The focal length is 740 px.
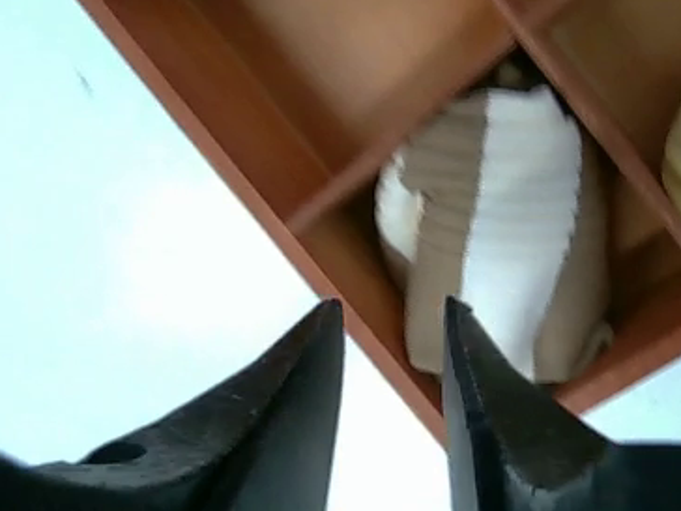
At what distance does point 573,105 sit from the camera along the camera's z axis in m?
0.174

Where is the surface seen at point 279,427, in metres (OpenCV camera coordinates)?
(-0.007, 0.021, 0.090)

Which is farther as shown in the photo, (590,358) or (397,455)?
(397,455)

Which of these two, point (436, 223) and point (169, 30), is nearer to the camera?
point (436, 223)

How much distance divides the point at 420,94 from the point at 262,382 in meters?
0.149

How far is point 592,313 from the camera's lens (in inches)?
7.72

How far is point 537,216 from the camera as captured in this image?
186 mm

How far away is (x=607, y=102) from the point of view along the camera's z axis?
21.0 cm

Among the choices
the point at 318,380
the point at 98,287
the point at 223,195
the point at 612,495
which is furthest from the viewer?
the point at 98,287

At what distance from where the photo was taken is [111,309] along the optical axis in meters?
0.301

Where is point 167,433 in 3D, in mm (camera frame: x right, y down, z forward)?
(-20, 20, 88)

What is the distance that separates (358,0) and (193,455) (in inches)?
7.20

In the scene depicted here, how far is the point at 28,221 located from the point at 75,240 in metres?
0.022

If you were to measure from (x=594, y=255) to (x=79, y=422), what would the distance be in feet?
0.759

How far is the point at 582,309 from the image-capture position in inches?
7.64

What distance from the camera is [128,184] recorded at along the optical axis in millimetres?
281

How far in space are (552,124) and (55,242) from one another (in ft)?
0.678

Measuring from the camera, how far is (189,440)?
0.083 meters

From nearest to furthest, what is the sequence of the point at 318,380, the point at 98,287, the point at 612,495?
1. the point at 612,495
2. the point at 318,380
3. the point at 98,287

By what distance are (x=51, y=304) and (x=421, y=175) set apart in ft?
0.604

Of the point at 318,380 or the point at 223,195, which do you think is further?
the point at 223,195

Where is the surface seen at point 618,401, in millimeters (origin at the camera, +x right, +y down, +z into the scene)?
(92, 49, 237)

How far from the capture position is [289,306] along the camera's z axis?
271 millimetres
